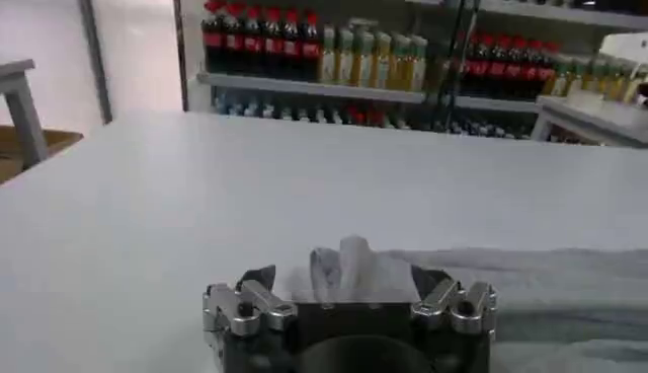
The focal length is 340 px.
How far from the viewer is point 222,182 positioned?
0.374 metres

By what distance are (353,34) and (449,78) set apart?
0.400m

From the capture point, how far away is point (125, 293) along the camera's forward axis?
223 mm

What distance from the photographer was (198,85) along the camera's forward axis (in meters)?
1.275

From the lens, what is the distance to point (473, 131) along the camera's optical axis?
4.829 feet

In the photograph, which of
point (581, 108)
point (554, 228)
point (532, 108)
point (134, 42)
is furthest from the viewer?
point (134, 42)

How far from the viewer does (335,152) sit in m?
0.492

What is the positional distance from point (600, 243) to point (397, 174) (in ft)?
0.754

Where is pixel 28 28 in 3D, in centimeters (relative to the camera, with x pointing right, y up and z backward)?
(-150.3, 82.0, -169.0)

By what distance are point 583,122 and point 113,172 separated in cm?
128.7

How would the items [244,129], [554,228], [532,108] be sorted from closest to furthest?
[554,228] → [244,129] → [532,108]

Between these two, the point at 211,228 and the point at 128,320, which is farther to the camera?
the point at 211,228

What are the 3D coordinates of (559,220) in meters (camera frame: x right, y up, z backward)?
(0.270, -0.034, -0.382)

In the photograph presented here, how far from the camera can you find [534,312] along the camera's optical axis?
22.6 cm

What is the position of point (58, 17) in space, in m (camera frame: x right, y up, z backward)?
(-1.344, 0.870, -1.673)

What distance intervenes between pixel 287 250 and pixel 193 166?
192 mm

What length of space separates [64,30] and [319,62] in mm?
1417

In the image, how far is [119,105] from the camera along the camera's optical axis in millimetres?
1889

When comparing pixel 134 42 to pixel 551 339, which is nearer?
pixel 551 339

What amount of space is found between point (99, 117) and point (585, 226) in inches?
89.24

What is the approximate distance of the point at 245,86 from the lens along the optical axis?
126.4 cm

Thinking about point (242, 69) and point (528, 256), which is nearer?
point (528, 256)

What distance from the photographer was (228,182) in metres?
0.375
